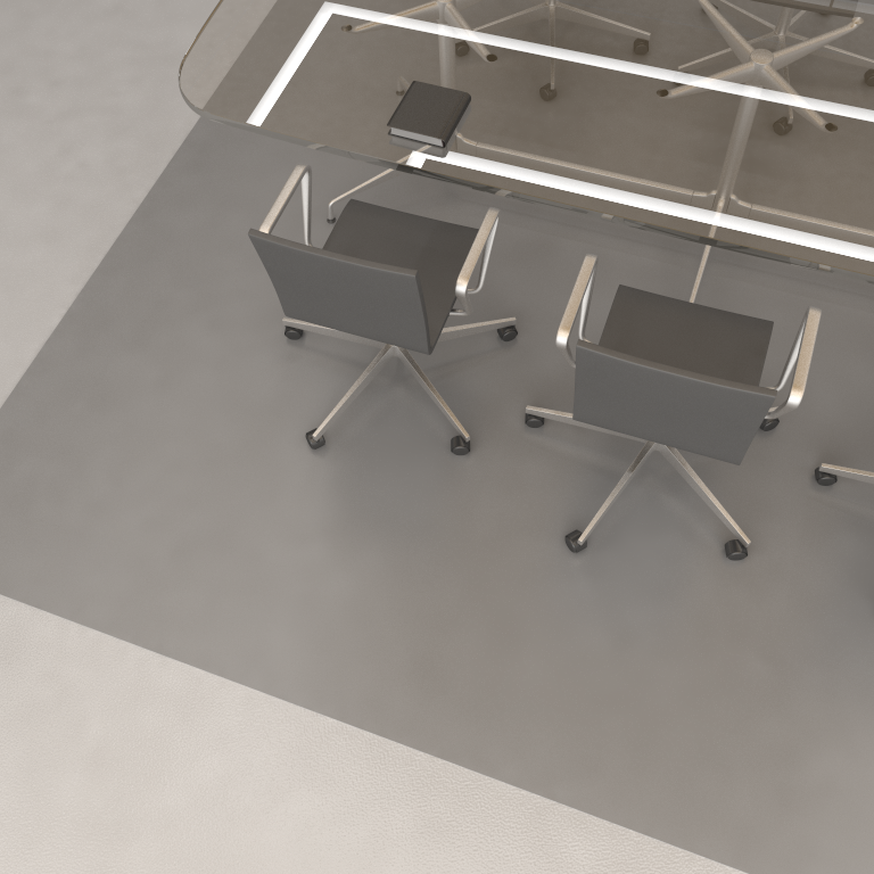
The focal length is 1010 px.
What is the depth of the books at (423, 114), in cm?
261.9
